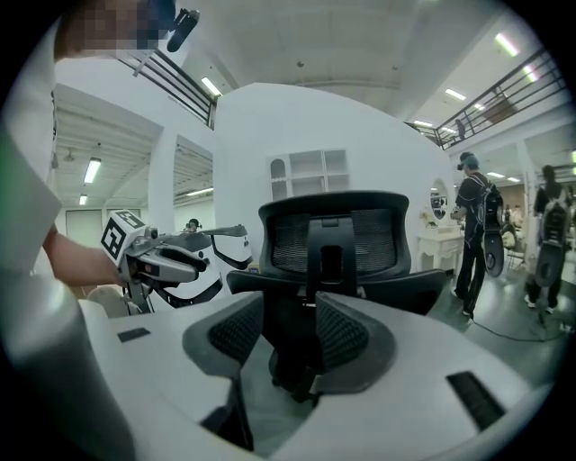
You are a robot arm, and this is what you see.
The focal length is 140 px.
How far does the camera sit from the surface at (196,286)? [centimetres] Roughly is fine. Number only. 78
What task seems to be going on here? People seem to be using hand-held grippers, with one facing an office chair.
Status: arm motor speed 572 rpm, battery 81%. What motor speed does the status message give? 572 rpm.
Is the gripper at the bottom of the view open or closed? Open.
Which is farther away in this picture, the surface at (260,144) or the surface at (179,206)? surface at (179,206)
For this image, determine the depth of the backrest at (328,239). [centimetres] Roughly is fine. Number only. 17
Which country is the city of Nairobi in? Nairobi is in Kenya.
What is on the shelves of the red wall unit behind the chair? The wall unit is white, not red, and looks empty.
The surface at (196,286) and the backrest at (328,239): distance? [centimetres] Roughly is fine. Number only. 99
